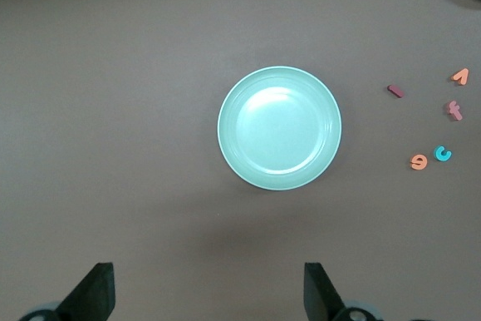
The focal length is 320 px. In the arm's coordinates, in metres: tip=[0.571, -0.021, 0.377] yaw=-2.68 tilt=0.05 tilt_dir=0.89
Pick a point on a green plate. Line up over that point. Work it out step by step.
Green plate: pixel (279, 128)
Spot straight below the gripper: (235, 161)
Gap right in the picture ≈ 0.074 m
Gap up in the picture ≈ 0.052 m
Picture right, in the arm's axes = (cos(yaw), sin(yaw)) = (cos(-2.68), sin(-2.68)) = (-0.895, -0.445)
Picture up, in the arm's axes = (-sin(yaw), cos(yaw)) = (0.445, -0.895)
Move = gap right · picture right + gap up · picture up = 0.074 · (-0.895, -0.445) + 0.052 · (0.445, -0.895) = (-0.043, -0.079) m
Target = tip + move = (0.571, -0.021) + (-0.043, -0.079) = (0.528, -0.100) m
Distance to move = √((-0.043)² + (-0.079)²) = 0.090 m
Lined up to begin with (within 0.02 m)? 0.090 ≥ 0.02, so no
